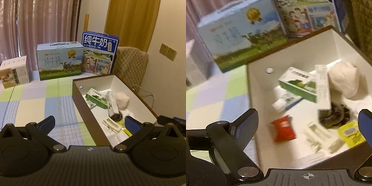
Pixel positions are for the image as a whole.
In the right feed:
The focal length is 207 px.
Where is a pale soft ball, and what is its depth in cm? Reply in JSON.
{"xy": [345, 79], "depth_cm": 44.1}
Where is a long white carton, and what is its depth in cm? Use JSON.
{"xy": [323, 87], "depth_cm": 44.0}
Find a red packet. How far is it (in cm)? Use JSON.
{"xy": [284, 129], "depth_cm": 44.0}
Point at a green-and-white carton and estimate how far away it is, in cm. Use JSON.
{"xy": [299, 83], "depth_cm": 50.6}
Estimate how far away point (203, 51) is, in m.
0.772
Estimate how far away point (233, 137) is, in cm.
8.8
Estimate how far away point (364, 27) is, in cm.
77.9
